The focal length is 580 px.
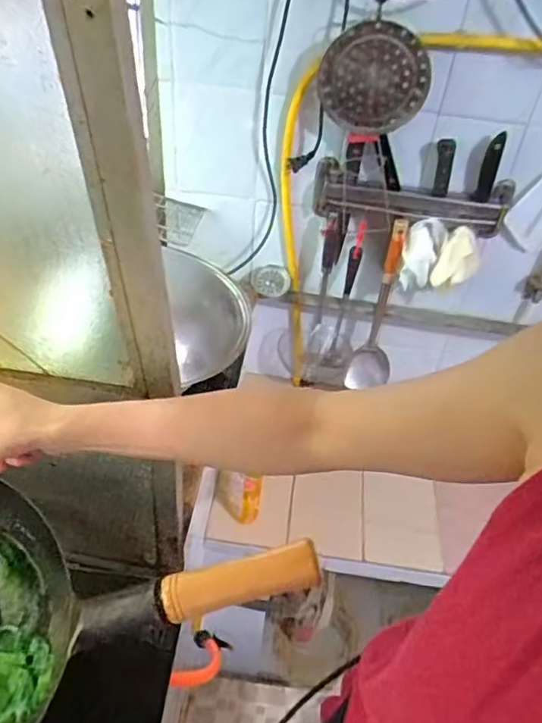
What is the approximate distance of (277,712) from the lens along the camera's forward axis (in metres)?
1.19

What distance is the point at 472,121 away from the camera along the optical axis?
93.4 centimetres

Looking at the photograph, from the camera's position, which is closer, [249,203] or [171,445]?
[171,445]

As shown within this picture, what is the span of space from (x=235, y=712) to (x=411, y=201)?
3.461 feet

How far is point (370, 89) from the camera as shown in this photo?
0.90m

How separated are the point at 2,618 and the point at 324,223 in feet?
2.65

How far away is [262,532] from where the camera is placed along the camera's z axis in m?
1.08

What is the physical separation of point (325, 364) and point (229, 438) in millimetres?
843

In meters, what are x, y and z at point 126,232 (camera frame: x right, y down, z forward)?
(-0.100, -0.090, 0.406)

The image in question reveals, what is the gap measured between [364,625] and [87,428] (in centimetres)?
144.6

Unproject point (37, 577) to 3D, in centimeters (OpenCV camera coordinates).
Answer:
(-21.3, 19.7, 53.0)

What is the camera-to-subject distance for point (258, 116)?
103.1cm

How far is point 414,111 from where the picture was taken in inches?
36.44

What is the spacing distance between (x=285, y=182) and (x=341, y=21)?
0.859ft

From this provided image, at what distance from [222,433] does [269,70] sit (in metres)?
0.76

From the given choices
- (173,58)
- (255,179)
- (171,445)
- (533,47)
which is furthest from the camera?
(255,179)

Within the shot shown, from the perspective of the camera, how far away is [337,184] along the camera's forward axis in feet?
3.33

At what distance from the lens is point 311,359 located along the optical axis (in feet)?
4.18

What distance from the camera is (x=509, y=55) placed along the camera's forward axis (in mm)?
863

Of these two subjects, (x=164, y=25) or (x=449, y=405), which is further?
(x=164, y=25)

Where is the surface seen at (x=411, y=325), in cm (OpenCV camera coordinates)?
(28.3, -7.3, 117.6)

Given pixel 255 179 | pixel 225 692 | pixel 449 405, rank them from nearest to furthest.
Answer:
pixel 449 405
pixel 255 179
pixel 225 692

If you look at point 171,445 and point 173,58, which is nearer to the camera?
point 171,445
